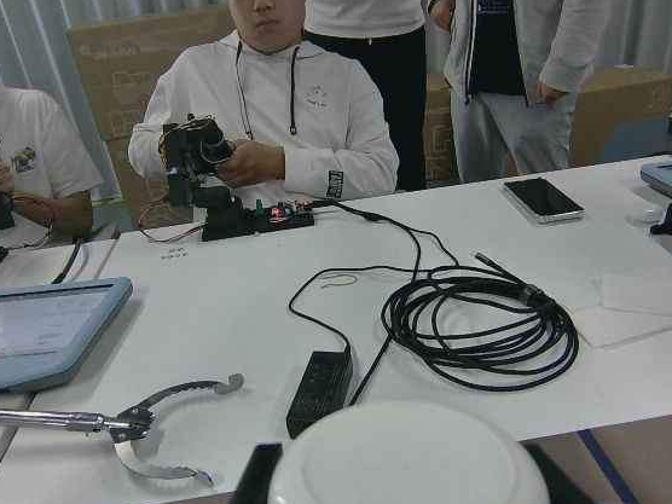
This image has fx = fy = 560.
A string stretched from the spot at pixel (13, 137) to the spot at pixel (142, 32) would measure 1449 millimetres.
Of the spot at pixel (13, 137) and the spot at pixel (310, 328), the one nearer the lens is the spot at pixel (310, 328).
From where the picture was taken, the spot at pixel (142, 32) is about 2510 millimetres away.
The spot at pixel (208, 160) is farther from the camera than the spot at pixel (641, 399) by 497 millimetres.
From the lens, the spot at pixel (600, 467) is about 400 millimetres away.
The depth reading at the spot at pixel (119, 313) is 806 millimetres.
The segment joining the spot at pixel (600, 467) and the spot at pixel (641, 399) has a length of 190 millimetres.
